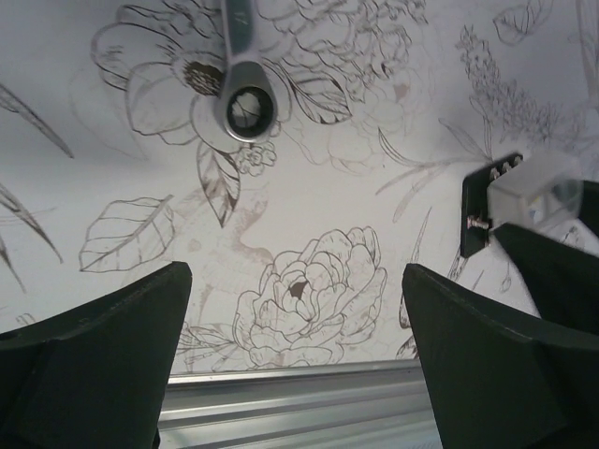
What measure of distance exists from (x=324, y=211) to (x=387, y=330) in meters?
0.156

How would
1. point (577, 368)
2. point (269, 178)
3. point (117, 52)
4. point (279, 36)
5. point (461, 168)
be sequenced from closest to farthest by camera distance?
point (577, 368)
point (117, 52)
point (279, 36)
point (269, 178)
point (461, 168)

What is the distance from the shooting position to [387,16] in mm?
218

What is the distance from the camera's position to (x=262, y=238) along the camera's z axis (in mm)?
238

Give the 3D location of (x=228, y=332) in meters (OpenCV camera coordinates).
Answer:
(-0.050, 0.075, 0.256)

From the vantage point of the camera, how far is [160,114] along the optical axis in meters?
0.181

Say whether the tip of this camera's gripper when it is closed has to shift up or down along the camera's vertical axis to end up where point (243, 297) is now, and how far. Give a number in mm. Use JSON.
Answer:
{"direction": "down", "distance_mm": 31}

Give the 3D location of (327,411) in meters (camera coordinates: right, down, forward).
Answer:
(0.026, 0.177, 0.349)

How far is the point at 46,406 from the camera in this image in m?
0.067

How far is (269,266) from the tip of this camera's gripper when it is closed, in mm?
101

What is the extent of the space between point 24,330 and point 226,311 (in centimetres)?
17.2

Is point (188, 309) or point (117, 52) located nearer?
point (117, 52)

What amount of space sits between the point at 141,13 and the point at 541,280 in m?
0.249

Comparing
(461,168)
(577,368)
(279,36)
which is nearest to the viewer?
(577,368)

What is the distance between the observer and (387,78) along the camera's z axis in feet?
0.771

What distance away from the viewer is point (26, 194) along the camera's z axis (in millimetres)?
168

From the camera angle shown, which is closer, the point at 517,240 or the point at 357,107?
the point at 517,240

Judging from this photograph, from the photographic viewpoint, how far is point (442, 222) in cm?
31.9

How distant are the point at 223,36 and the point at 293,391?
27.4 centimetres

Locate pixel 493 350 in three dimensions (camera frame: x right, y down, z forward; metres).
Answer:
(0.043, 0.028, 0.081)

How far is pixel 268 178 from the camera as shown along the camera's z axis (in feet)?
0.733

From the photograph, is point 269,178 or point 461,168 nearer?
point 269,178

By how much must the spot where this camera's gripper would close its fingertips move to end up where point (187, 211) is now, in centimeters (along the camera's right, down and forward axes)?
(-5.7, -2.6, 5.8)

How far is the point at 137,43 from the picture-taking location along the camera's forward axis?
165mm

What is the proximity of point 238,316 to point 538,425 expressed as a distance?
0.679 feet

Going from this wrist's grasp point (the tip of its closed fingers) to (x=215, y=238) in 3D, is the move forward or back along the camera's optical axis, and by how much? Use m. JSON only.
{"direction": "forward", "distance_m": 0.073}

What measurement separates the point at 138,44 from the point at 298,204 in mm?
125
